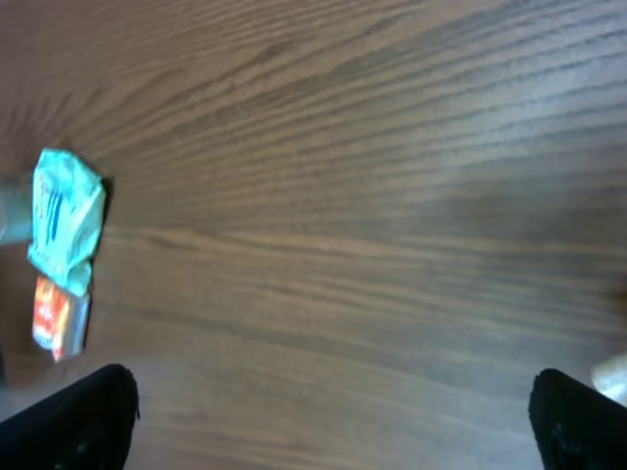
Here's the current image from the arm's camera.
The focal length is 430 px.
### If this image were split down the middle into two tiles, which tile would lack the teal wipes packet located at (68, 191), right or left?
right

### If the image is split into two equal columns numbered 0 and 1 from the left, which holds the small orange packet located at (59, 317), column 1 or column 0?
column 0

